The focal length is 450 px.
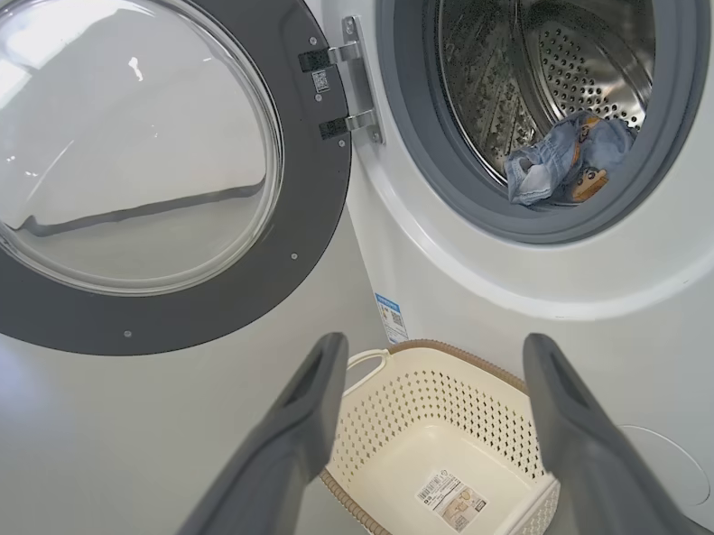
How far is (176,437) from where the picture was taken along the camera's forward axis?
0.761m

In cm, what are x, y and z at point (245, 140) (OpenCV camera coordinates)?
(-11.5, -13.5, 48.5)

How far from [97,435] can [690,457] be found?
0.898 m

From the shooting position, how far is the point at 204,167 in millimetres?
480

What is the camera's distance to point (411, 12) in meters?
0.450

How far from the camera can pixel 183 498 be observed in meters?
0.641

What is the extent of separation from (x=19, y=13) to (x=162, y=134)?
0.449 ft

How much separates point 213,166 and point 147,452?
1.701 feet

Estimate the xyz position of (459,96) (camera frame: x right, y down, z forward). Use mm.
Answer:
(129, -216, 538)

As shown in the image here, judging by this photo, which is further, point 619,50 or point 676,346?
point 619,50

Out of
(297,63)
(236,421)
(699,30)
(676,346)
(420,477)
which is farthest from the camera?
(236,421)

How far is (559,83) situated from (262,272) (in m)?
0.516

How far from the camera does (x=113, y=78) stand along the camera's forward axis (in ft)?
1.394

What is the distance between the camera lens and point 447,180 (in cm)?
49.4

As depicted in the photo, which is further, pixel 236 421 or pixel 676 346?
pixel 236 421

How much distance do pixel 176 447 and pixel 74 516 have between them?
154 mm

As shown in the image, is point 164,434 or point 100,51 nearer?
point 100,51

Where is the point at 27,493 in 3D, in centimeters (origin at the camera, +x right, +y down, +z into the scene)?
(-51.3, 35.5, 73.6)

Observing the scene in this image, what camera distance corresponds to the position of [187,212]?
1.609ft

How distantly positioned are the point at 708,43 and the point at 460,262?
33.7 centimetres

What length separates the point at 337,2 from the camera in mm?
490

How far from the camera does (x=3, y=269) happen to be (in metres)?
0.453

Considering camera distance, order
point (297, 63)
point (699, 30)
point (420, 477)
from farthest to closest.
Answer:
point (420, 477), point (297, 63), point (699, 30)
